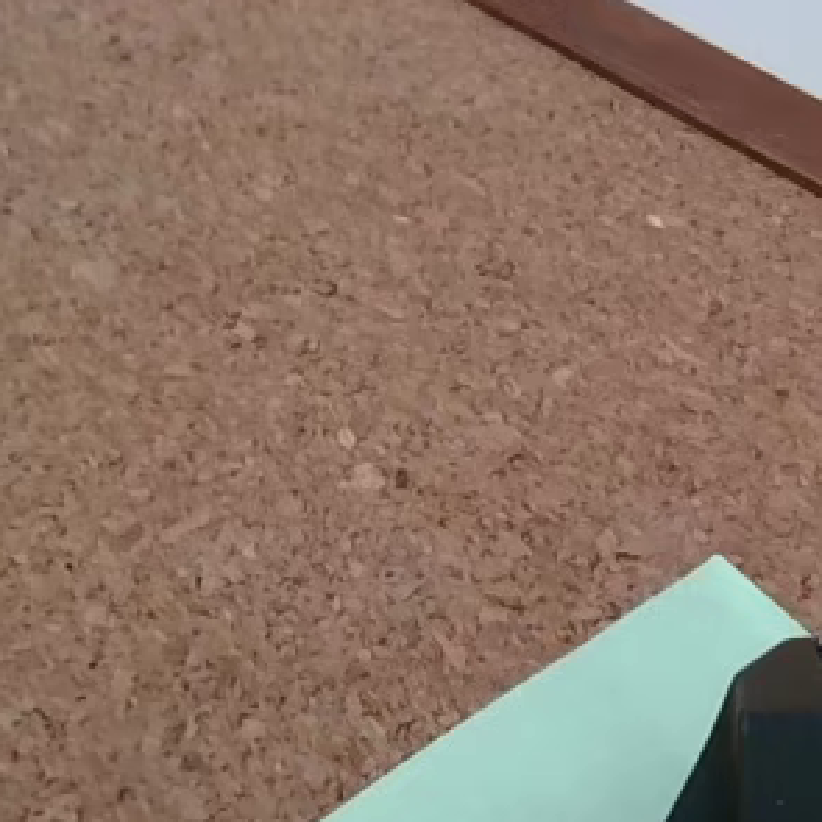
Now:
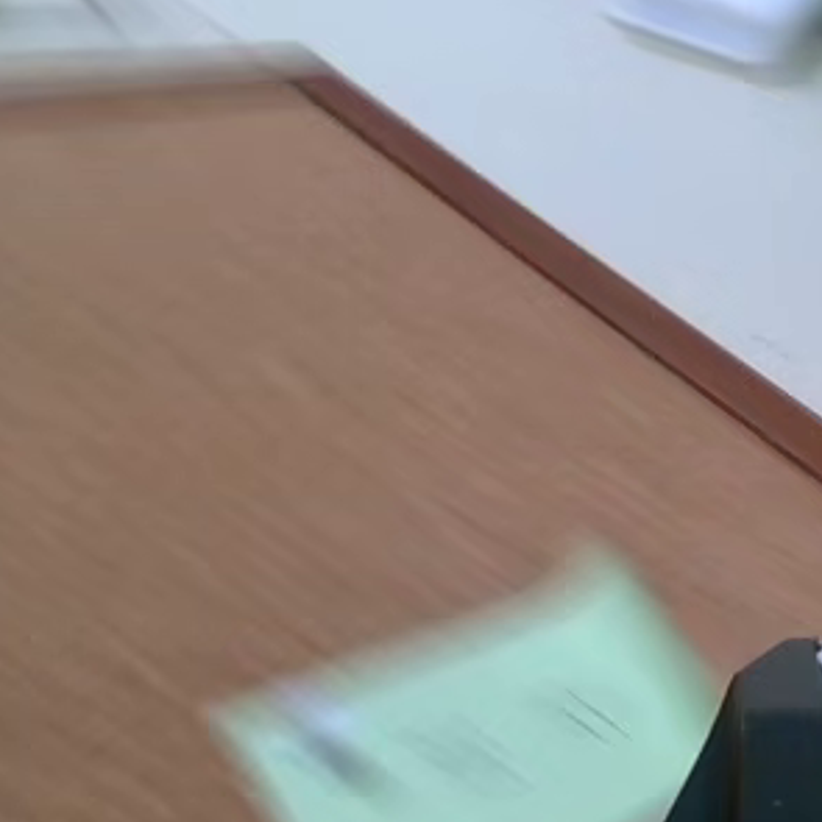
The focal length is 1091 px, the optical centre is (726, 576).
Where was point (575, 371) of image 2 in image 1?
[596, 185]
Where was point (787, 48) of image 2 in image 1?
out of view
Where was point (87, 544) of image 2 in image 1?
out of view
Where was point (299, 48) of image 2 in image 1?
out of view
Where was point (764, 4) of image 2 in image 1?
out of view
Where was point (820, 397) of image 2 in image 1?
out of view
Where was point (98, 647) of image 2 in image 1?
out of view
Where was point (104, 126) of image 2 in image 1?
out of view
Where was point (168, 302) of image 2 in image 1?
out of view
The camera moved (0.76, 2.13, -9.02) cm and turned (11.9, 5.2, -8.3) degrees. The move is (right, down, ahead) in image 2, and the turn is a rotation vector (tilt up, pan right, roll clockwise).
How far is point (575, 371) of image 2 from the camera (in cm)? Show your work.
In image 1: (596, 185)
Lens distortion: small
Corrected for the turn = (596, 185) rotated by (-11.9, -5.2, 8.3) degrees = (544, 402)
Parallax in x = 544 − 575 = -31 px
Pixels from centre = 544 − 726 = -182 px
Depth = (focal length × move right − pixels from centre × move ahead) ÷ parallax = (1091 × 0.76 − (-182) × (-9.02)) ÷ (-31) = (829.16 − 1641.64) ÷ (-31) = -812.48 ÷ (-31) = 26.2 cm
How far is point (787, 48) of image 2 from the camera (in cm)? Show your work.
In image 1: out of view, so can't triangulate
Depth ≈ 50.6 cm
